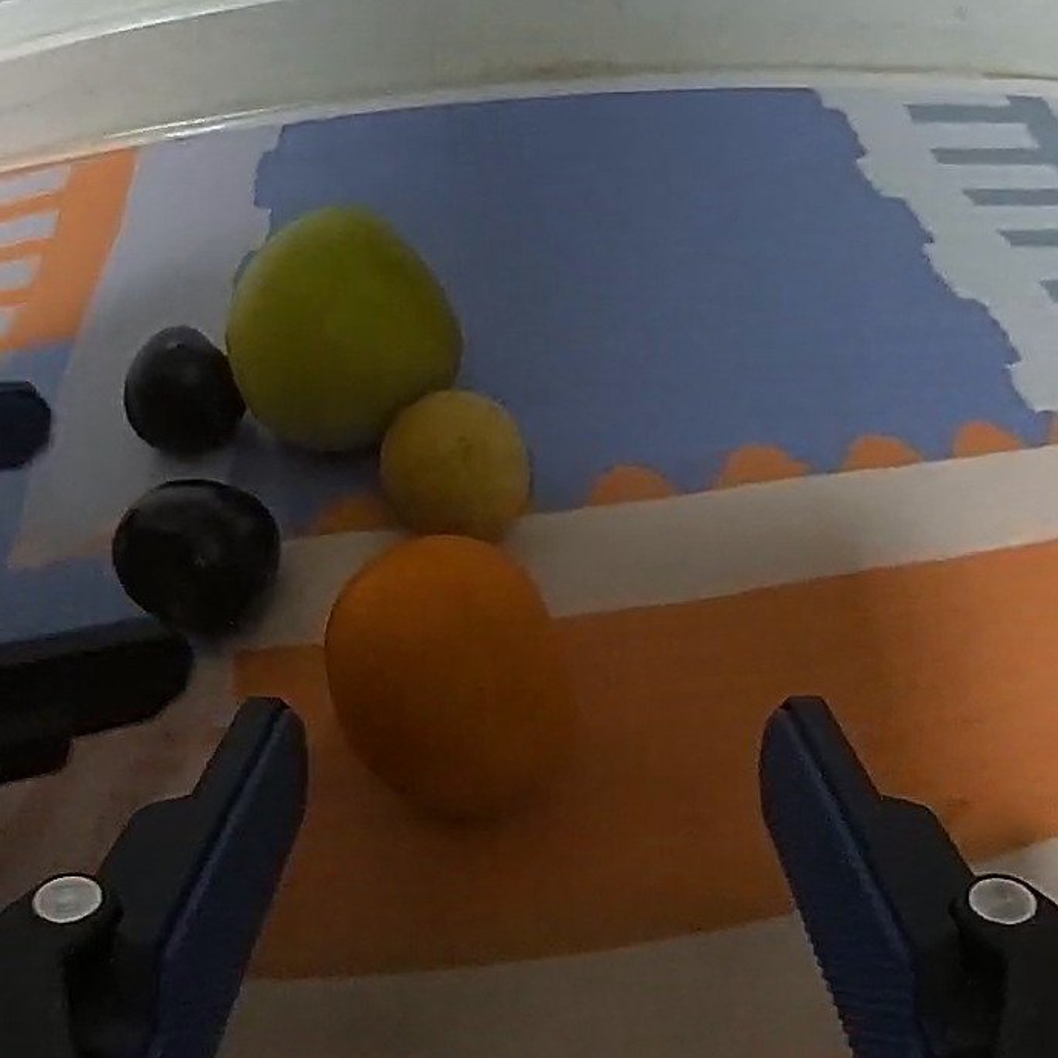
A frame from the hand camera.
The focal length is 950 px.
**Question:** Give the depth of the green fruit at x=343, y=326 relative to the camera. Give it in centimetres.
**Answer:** Around 17.2 cm.

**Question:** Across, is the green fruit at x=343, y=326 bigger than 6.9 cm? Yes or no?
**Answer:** No.

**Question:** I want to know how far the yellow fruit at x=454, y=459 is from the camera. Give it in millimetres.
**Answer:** Around 170 mm.

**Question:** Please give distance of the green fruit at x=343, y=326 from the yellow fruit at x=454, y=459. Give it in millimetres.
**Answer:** Around 32 mm.

